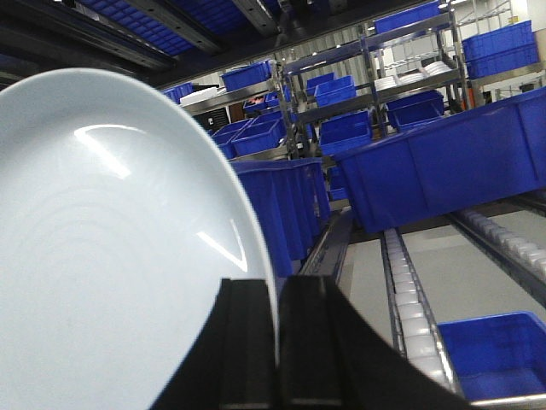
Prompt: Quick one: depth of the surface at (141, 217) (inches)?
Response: 6 in.

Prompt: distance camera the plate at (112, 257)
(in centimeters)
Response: 16 cm.

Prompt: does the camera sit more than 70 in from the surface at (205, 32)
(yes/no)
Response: No.

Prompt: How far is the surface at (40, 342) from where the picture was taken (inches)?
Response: 7 in.

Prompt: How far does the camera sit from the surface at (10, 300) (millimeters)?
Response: 176 mm.

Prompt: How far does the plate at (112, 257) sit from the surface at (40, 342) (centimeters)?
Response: 5 cm.

